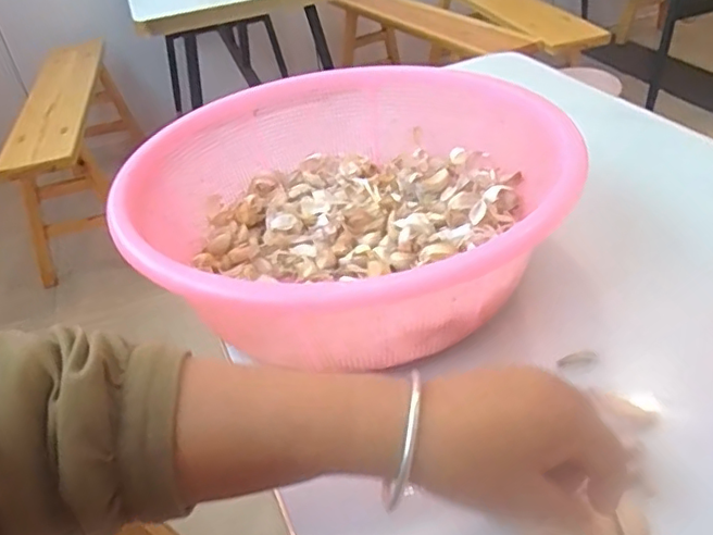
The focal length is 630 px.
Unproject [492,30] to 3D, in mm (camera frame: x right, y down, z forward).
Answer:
(438, -760, 2010)

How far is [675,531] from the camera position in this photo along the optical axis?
0.364 m

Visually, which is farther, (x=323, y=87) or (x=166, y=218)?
(x=323, y=87)

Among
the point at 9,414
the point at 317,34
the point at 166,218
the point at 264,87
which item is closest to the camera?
the point at 9,414

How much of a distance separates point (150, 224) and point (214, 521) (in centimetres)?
87.2

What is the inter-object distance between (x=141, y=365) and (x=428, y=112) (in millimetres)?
449

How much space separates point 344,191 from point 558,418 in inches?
15.83

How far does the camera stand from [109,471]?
294 mm

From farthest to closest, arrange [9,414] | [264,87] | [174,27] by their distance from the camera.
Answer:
1. [174,27]
2. [264,87]
3. [9,414]

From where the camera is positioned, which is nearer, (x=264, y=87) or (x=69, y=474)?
(x=69, y=474)

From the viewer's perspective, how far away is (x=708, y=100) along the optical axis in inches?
90.39

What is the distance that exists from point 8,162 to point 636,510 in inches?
68.33

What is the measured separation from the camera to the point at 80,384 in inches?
11.55

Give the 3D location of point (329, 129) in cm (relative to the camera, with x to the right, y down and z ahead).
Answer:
(-2.9, -15.3, 69.4)

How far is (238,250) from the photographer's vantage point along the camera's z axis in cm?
60.1

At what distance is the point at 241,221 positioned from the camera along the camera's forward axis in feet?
2.082

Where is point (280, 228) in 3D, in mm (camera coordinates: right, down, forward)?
(-75, -38, 621)

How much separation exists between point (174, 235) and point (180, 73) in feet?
5.931

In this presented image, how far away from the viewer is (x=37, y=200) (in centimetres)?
164.9

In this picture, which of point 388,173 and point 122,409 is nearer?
point 122,409

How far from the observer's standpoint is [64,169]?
1.586m

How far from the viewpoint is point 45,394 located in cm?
29.6

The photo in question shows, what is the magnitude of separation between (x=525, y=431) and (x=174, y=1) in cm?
188.4
